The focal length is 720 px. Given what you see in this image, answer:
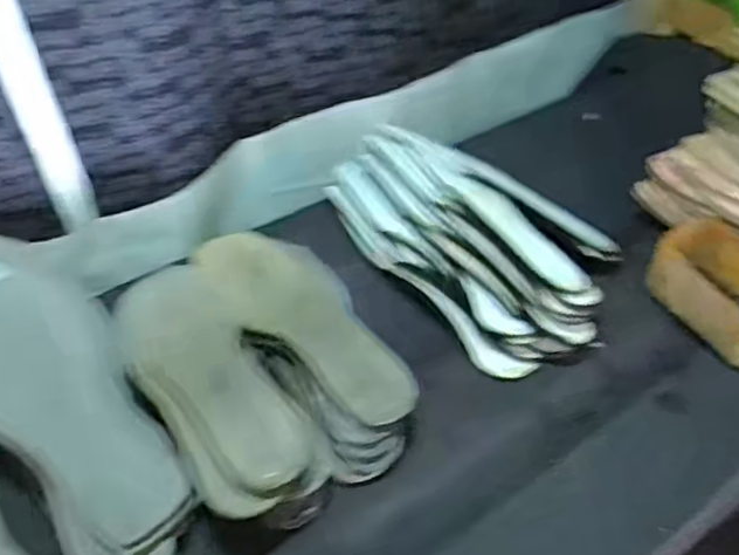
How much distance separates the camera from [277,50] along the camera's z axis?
2.841ft

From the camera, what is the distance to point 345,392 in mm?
549

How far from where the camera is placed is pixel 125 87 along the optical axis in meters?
0.748

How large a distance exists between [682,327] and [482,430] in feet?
0.711

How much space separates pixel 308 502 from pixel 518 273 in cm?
26.5

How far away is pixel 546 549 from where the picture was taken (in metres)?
0.561

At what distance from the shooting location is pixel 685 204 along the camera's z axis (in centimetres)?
71.6

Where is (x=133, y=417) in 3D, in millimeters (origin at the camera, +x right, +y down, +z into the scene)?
(-174, 103, 538)

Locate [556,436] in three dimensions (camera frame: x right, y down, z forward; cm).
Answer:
(15.9, 13.5, 60.5)

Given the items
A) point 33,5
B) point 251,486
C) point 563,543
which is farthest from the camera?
point 33,5

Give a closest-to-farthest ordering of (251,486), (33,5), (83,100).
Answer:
(251,486), (33,5), (83,100)

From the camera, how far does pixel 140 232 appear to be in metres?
0.866

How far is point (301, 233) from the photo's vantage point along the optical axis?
2.713 ft

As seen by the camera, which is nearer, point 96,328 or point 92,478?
point 92,478

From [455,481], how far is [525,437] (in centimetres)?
7.3

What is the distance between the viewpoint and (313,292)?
0.616 metres

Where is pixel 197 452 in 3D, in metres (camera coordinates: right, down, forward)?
(-0.117, 0.119, 0.492)

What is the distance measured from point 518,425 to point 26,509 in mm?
385

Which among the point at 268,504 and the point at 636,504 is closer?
the point at 268,504

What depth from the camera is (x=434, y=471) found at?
1.888 ft

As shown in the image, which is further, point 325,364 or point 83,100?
point 83,100

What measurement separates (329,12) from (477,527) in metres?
0.622

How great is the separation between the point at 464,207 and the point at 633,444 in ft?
0.851
